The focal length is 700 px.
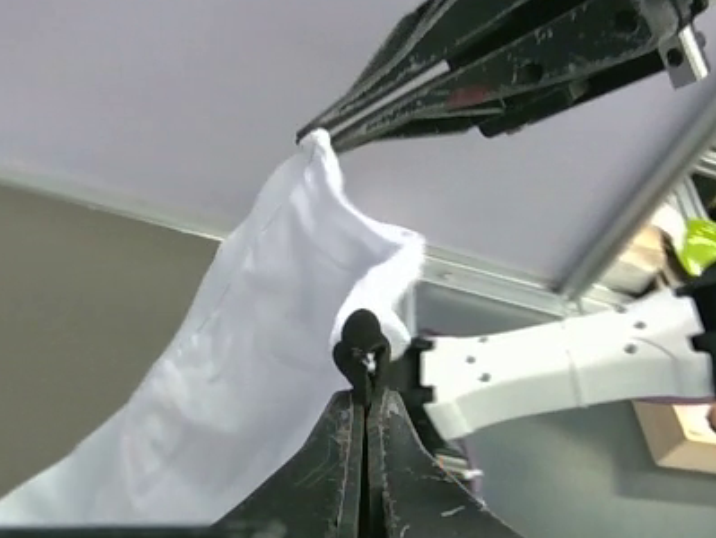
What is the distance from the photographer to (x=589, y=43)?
22.6cm

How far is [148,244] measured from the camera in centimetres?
74.1

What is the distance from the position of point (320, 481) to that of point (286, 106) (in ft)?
2.180

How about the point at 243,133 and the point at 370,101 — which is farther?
the point at 243,133

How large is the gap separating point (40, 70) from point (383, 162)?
1.164ft

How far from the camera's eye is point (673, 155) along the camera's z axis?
2.402 ft

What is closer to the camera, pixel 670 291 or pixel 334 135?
pixel 334 135

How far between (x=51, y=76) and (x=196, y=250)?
0.220 metres

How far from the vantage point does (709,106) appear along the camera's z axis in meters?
0.694

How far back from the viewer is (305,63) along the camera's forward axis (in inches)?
27.20

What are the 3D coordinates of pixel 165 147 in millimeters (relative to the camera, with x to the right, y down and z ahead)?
(-205, -128, 759)

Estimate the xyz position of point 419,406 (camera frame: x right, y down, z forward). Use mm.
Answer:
(44, 100, 504)

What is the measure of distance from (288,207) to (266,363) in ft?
0.171

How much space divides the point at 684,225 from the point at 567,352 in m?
0.619

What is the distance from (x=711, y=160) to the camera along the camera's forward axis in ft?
3.853

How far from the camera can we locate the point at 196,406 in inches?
9.36

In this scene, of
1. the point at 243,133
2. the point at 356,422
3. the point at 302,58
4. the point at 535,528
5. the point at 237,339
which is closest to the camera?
the point at 356,422

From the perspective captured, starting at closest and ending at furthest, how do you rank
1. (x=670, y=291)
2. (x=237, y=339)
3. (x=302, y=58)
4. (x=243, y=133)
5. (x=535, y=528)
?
(x=237, y=339) → (x=670, y=291) → (x=535, y=528) → (x=302, y=58) → (x=243, y=133)

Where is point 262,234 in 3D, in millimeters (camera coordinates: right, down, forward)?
(-33, -12, 245)

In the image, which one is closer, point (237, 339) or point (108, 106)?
point (237, 339)

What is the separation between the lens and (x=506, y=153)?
2.490 ft

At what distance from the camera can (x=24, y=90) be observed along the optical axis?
71.4cm

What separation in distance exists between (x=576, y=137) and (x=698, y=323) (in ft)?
1.074
